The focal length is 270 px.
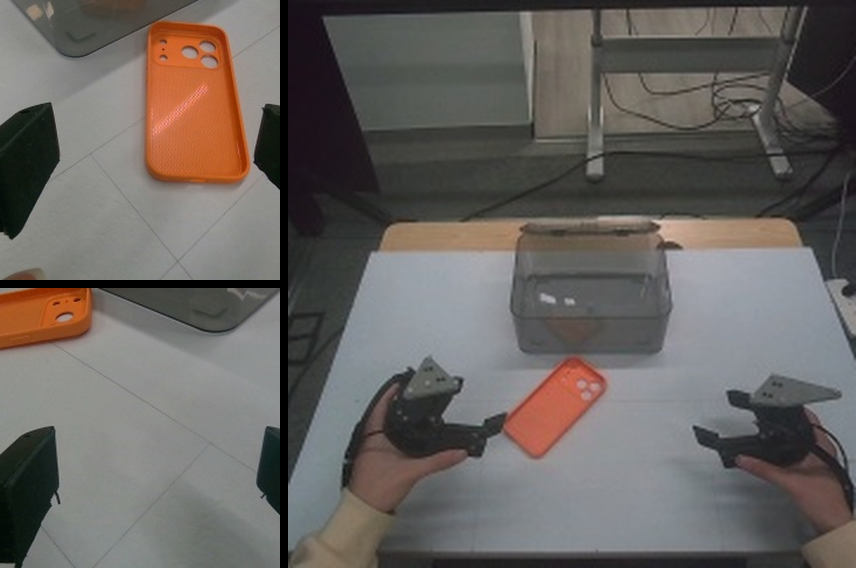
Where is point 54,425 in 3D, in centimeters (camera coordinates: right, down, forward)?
(-5.4, -0.2, 17.0)

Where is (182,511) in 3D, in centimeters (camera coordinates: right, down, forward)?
(2.0, 4.0, 13.1)

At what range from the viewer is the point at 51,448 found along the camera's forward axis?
3.48 inches

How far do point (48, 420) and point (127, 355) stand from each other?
0.076m

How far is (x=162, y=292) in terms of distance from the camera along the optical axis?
0.249 meters

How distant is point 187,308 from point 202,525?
17.7 centimetres

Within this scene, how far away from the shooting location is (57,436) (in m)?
0.164

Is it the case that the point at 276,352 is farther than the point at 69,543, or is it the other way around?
the point at 276,352

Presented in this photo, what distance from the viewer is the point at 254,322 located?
21.3 cm

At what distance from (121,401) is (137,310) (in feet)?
0.349

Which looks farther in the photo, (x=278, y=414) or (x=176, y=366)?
(x=176, y=366)

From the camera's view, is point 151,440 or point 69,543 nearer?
point 69,543

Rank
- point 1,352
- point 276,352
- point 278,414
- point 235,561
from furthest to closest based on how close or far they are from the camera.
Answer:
1. point 1,352
2. point 276,352
3. point 278,414
4. point 235,561

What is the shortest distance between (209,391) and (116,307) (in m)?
0.128

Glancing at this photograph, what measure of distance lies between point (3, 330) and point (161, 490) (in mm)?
203

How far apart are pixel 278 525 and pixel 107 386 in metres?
0.127

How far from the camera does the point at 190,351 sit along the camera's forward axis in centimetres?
19.9

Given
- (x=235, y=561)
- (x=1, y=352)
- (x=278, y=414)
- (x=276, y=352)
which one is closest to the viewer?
(x=235, y=561)

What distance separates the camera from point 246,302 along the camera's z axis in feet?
0.740

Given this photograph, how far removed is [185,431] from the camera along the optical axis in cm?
15.8

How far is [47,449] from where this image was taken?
0.085 m

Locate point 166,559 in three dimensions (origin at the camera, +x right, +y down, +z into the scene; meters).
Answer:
(0.011, 0.057, 0.119)

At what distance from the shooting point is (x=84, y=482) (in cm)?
14.5
